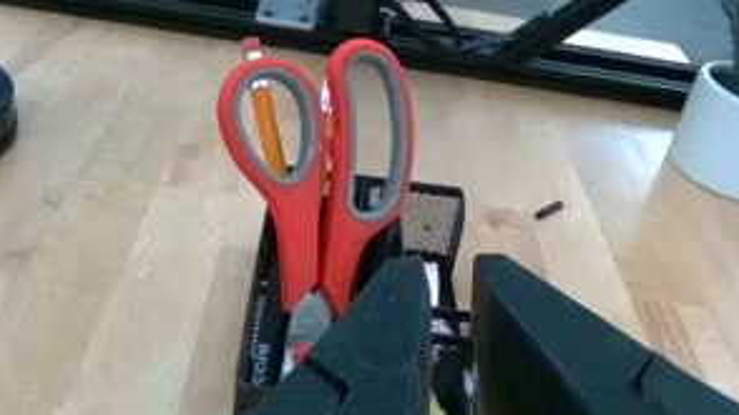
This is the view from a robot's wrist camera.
depth of the surface at (167, 250)
Answer: 438 mm.
depth of the surface at (109, 242)
Answer: 436 mm.
depth of the surface at (534, 169)
Answer: 578 mm.
depth of the surface at (647, 338)
Answer: 443 mm.
depth of the surface at (74, 308)
Answer: 393 mm.
depth of the surface at (109, 315)
Answer: 392 mm.
How much distance separates the camera from the surface at (725, 413)?
Answer: 66 mm.
